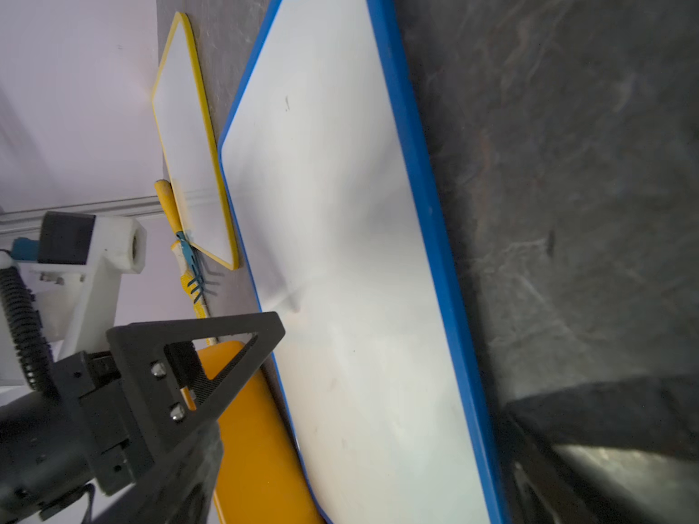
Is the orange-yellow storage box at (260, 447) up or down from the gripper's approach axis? down
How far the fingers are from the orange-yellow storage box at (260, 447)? 22.0 cm
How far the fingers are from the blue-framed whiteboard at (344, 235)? 7.6 cm
